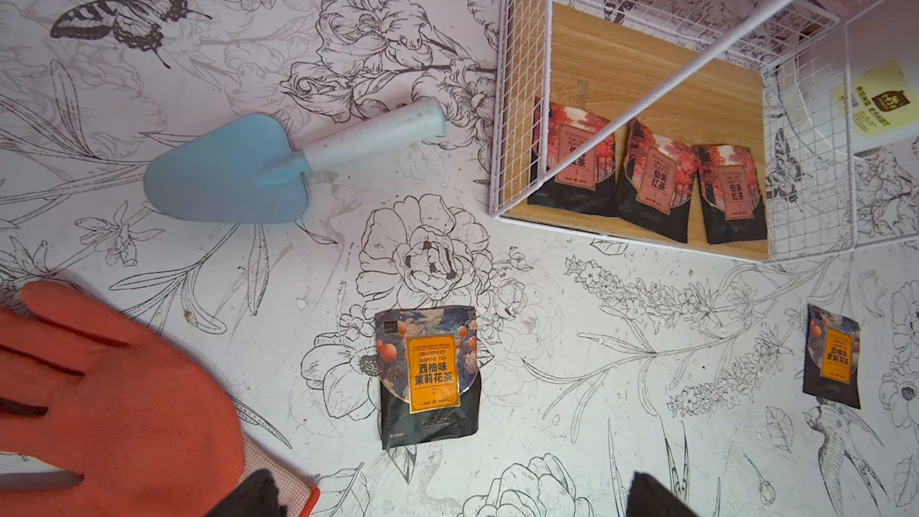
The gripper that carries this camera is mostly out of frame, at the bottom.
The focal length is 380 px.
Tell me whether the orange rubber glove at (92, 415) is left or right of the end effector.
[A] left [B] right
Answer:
A
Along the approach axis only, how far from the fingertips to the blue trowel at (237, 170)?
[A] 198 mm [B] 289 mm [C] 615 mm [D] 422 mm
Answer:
A
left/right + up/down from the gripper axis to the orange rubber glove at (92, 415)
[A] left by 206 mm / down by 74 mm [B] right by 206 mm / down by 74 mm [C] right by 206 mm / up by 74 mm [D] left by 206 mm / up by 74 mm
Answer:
A
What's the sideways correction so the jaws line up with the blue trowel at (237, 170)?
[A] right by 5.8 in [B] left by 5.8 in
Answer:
B
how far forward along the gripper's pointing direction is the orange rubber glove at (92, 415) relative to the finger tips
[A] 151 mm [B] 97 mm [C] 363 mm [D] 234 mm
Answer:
B
